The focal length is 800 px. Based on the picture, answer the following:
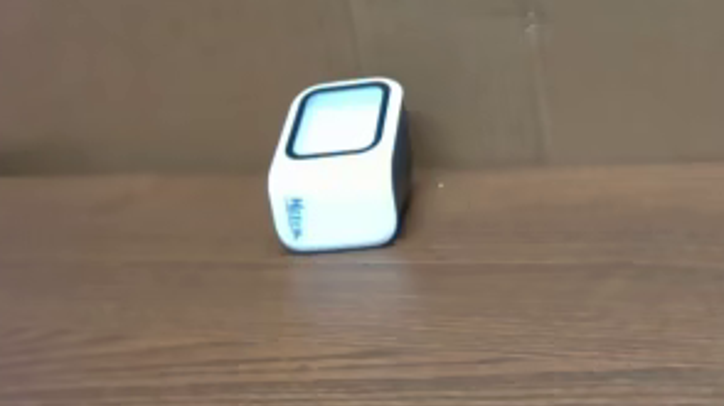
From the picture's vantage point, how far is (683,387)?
367 mm

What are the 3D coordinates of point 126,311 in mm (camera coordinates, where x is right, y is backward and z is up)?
(-155, -562, -73)

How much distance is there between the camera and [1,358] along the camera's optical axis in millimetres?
539

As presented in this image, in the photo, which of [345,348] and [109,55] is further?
[109,55]

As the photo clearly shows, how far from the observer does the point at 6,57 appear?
86.1 centimetres

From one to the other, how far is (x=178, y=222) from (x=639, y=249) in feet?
1.244

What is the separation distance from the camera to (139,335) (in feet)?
1.729

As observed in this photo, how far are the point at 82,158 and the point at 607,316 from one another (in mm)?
624

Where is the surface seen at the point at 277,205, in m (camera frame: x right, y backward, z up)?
(-0.057, -0.572, -0.002)

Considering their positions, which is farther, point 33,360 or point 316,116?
point 316,116

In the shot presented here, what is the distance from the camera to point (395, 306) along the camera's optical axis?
1.618 feet

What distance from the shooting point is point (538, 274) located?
0.489 metres

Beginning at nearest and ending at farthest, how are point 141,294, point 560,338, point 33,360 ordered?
point 560,338 < point 33,360 < point 141,294

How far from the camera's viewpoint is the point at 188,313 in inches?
21.27

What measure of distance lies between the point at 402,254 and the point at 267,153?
0.843ft

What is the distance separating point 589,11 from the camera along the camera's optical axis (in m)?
0.575

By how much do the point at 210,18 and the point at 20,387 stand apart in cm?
35.8

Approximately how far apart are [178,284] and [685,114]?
15.41 inches

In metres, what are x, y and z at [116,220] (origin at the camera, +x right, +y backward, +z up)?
(-0.207, -0.720, -0.015)

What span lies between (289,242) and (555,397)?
253mm

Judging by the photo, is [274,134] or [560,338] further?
[274,134]

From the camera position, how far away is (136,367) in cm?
49.4

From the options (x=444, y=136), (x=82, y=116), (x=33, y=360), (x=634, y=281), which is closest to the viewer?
(x=634, y=281)
